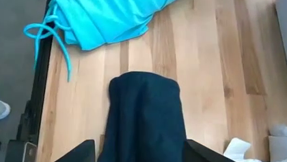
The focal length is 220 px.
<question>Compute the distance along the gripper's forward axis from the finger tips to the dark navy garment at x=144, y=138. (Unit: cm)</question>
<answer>18.6</answer>
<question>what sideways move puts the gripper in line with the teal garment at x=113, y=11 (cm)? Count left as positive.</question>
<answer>+1.6</answer>
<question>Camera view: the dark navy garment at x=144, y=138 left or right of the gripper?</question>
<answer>right</answer>
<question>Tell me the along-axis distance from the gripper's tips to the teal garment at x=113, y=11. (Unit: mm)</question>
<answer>323</answer>
